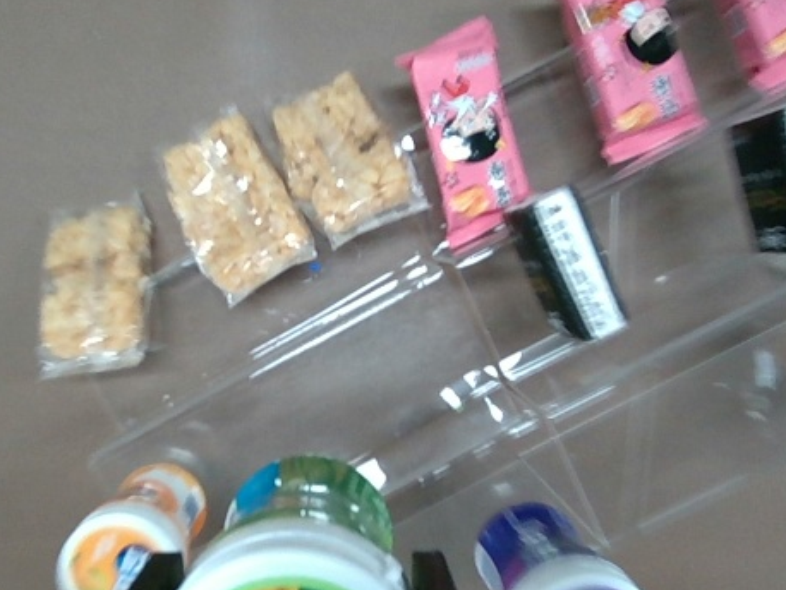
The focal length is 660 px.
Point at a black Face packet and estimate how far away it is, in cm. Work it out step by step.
Pixel: (563, 261)
Edges: (536, 197), (598, 339)
Span in pixels = sqrt((598 - 536)^2 + (339 - 197)^2) = 155 px
Actual span: about 7.4 cm
Distance from the camera = focal length * actual span / span in pixels = 660 * 7.4 / 155 = 31.5 cm
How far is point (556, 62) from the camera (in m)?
0.438
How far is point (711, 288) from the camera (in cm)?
45.8
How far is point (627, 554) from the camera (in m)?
0.478
